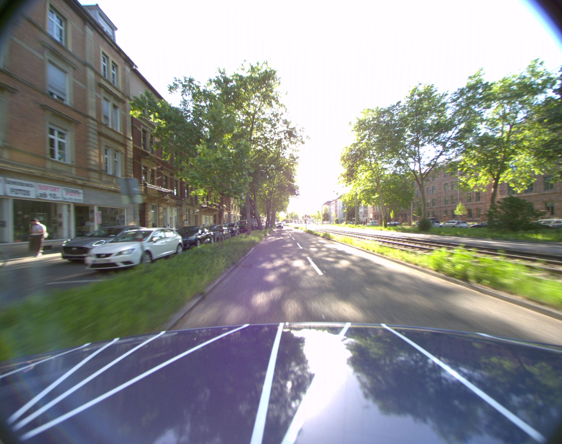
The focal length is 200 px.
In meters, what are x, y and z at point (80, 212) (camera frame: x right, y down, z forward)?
(-17.45, -1.02, 17.06)

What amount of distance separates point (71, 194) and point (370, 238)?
2366cm

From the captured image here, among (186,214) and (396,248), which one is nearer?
(396,248)

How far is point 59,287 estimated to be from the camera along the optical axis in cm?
572

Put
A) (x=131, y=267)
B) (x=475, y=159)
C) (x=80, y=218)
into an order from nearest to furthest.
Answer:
(x=131, y=267) < (x=80, y=218) < (x=475, y=159)

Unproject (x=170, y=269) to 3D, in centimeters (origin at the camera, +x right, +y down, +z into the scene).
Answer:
(-358, 146, 635)

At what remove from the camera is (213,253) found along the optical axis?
8.24 meters

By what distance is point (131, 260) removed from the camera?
21.2ft

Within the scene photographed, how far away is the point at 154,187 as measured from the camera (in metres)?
18.8

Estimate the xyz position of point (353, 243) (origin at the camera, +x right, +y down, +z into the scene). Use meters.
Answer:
(4.44, 1.20, 12.30)

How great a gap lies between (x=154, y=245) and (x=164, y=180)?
1776cm

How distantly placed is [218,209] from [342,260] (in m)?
32.9

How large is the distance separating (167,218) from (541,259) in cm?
2893

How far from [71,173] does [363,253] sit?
18013mm

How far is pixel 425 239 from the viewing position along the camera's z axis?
58.4ft

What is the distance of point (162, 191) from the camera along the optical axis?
20.1 m

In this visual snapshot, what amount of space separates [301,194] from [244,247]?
3228 centimetres

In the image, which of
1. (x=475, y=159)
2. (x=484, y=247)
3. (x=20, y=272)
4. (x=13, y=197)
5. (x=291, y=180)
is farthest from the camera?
(x=291, y=180)

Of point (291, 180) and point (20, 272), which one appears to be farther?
point (291, 180)

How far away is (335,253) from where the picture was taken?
1061 centimetres

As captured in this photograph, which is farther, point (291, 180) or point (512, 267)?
point (291, 180)

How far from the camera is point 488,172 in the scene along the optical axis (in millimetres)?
22801

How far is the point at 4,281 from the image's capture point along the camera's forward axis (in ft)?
20.5
